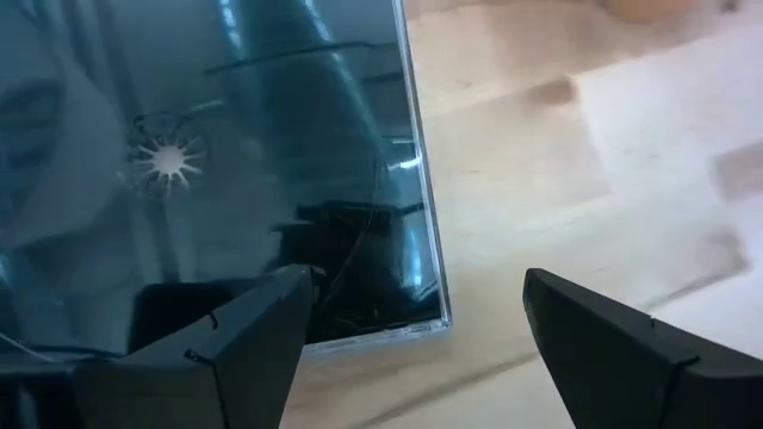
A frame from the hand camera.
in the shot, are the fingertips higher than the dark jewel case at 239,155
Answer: no
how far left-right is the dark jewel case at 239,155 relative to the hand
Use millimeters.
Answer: 54 mm to the left
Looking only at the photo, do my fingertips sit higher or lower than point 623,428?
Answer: higher
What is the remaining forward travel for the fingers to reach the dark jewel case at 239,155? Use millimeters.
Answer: 20 mm
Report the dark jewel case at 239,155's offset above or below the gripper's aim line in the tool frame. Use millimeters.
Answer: 33 mm up
